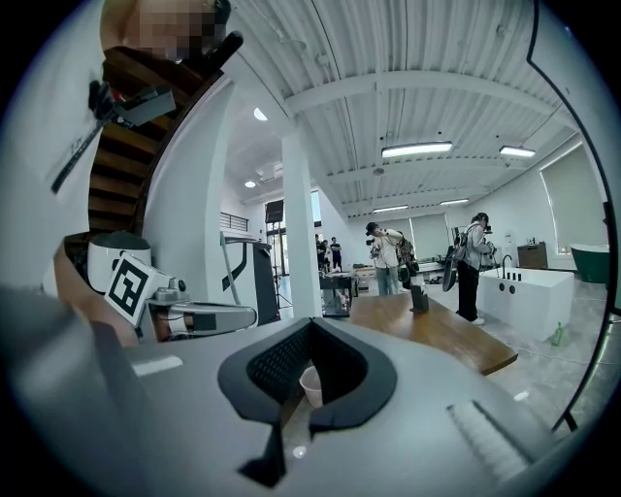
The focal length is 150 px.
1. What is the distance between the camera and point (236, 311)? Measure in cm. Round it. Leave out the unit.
15
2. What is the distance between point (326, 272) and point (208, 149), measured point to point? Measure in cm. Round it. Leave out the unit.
199
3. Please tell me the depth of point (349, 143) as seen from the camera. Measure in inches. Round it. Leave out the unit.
81
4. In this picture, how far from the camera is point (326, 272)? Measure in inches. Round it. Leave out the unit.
86
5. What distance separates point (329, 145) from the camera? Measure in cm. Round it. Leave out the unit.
211
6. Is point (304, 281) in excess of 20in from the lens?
Yes
